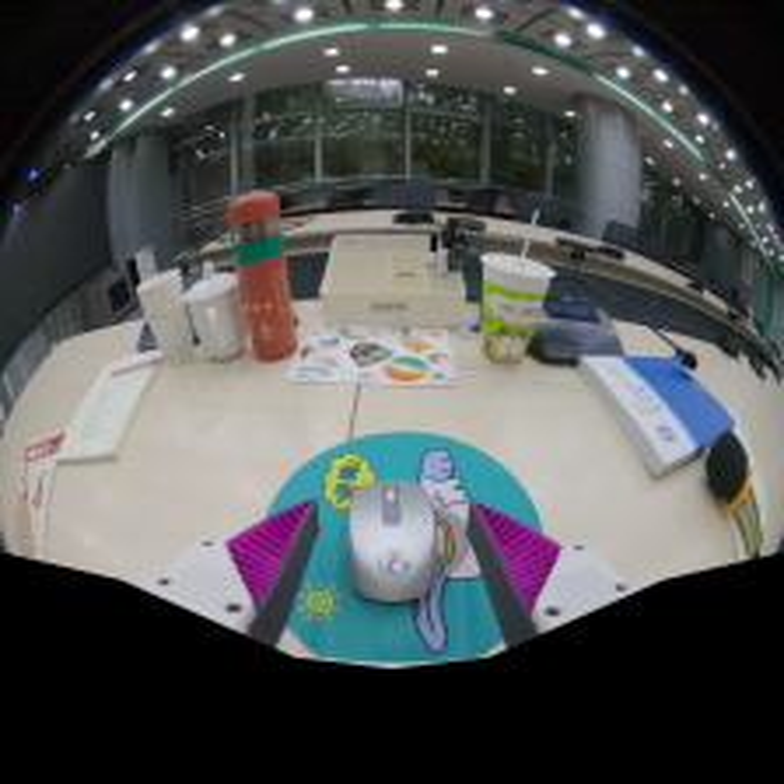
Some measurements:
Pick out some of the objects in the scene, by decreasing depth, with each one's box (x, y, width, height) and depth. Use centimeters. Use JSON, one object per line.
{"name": "beige box", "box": [318, 234, 148, 95], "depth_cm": 46.9}
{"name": "sticker sheet", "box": [287, 326, 171, 59], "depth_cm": 40.5}
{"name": "white paper cup", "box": [147, 304, 45, 60], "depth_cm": 37.1}
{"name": "white ceramic mug", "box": [186, 262, 59, 98], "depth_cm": 33.8}
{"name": "red thermos bottle", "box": [228, 192, 70, 168], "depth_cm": 33.0}
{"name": "green paper cup", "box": [480, 256, 73, 108], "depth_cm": 30.6}
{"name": "silver computer mouse", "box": [346, 480, 95, 122], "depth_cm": 18.1}
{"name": "teal mouse pad", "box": [270, 430, 269, 235], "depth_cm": 15.7}

